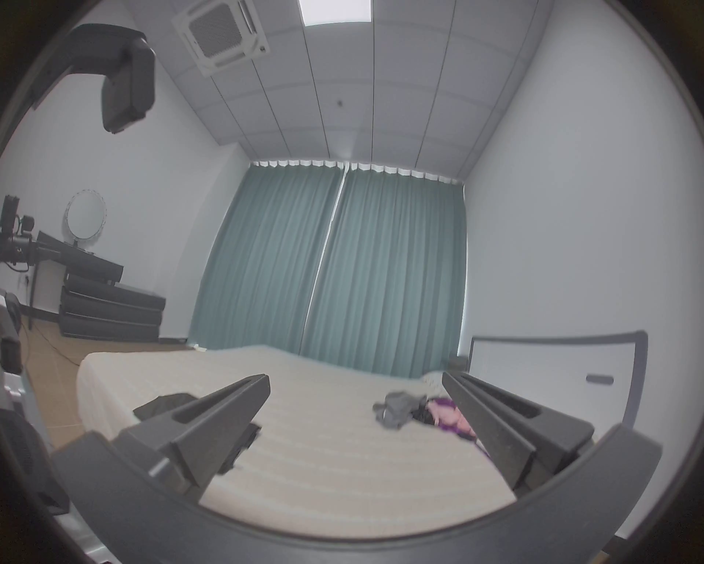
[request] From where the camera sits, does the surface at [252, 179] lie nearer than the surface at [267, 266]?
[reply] nope
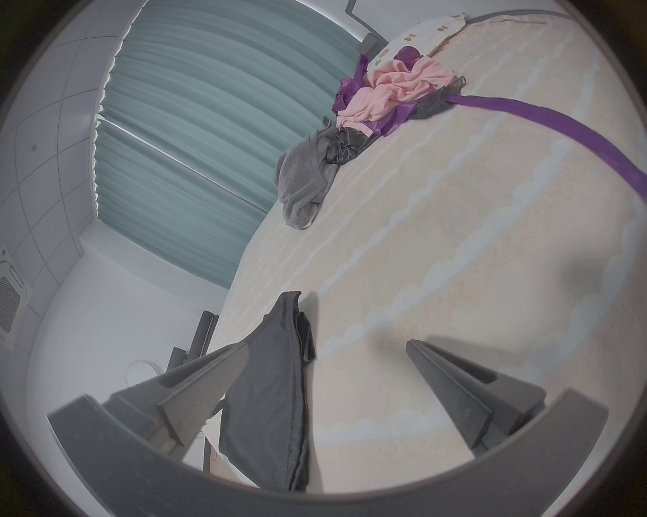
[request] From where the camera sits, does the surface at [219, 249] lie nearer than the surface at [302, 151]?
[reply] nope
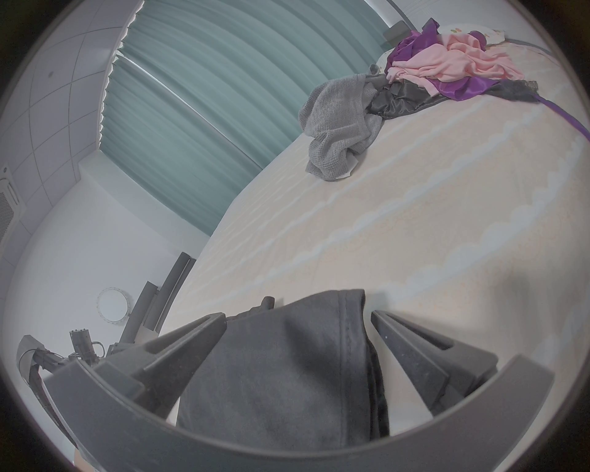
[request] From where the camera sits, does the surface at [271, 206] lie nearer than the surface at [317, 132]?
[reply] nope
